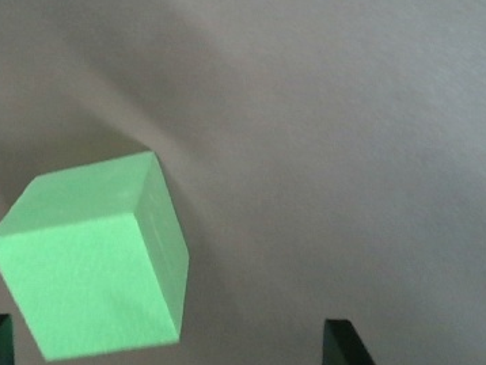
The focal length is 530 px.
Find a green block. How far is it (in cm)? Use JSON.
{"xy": [94, 255], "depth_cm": 18.7}
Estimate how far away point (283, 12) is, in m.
0.213
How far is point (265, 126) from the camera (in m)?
0.232
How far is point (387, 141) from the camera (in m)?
0.231
